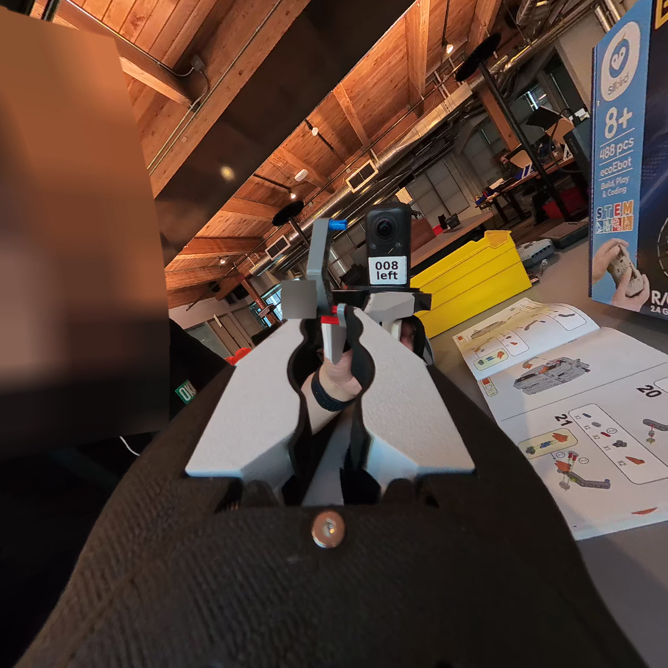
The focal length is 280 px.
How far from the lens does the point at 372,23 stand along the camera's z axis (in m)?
2.75

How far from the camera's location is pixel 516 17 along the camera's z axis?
4207mm

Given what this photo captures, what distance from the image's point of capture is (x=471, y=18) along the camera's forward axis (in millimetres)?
4530

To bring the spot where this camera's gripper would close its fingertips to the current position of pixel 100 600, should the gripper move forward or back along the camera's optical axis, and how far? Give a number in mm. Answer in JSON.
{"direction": "back", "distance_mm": 108}

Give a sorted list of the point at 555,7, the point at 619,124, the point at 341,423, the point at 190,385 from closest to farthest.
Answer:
1. the point at 619,124
2. the point at 190,385
3. the point at 341,423
4. the point at 555,7

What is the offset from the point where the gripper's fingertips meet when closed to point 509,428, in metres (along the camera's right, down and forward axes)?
(0.149, 0.092, 0.082)

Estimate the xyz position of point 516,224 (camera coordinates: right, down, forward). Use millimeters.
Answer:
(3077, -1848, 4734)

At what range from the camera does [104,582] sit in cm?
4.7

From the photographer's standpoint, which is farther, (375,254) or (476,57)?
(476,57)

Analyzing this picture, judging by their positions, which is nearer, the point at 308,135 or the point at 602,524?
the point at 602,524

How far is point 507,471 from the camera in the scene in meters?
0.06

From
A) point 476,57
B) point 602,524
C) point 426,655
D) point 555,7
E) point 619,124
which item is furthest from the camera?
point 555,7

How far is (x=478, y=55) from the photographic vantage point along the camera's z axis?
95.20 inches

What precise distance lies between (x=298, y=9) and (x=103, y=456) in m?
3.62

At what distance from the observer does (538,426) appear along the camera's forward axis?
0.22 meters

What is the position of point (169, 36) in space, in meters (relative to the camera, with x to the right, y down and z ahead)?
(-1.431, -2.600, 2.445)

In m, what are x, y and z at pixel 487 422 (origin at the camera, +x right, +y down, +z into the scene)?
(0.041, 0.024, 0.075)

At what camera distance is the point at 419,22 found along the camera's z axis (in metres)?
3.63

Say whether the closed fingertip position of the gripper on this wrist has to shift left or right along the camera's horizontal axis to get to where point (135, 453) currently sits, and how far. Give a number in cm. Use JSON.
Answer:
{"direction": "left", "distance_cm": 20.8}

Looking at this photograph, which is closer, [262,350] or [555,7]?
[262,350]

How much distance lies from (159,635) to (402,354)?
0.279ft

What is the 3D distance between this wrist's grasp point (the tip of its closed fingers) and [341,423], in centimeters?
33.3

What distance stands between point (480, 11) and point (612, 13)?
2145mm

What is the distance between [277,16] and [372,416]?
372.7cm

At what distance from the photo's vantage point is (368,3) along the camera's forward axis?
2579 millimetres

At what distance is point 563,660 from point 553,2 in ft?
24.96

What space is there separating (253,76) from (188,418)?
3713mm
